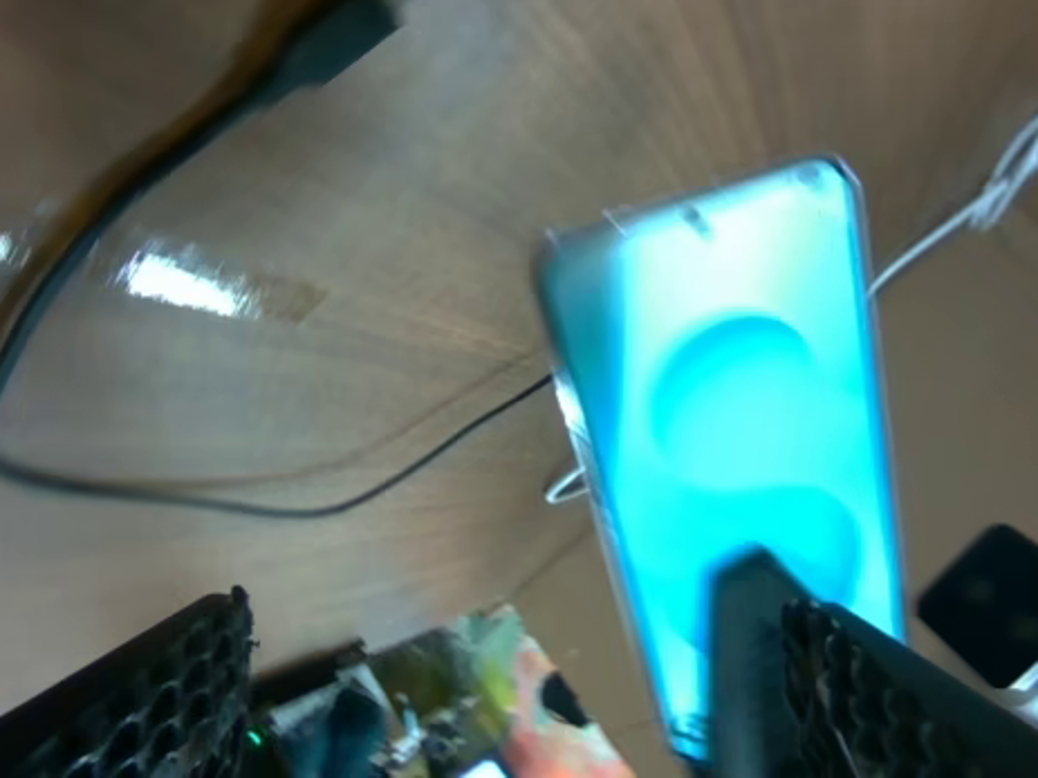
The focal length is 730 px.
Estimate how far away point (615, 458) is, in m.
0.158
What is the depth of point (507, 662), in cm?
248.2
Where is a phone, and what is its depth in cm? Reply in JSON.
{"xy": [705, 306], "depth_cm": 15.1}
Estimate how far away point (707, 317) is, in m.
0.152
